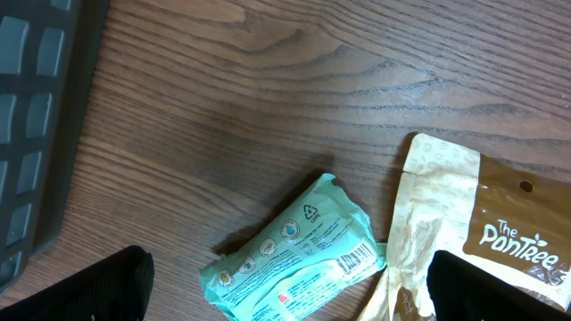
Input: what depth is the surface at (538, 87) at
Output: Roughly 18 cm
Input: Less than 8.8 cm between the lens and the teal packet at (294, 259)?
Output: Nope
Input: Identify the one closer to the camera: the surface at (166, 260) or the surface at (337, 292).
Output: The surface at (337, 292)
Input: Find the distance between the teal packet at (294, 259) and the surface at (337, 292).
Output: Roughly 4 cm
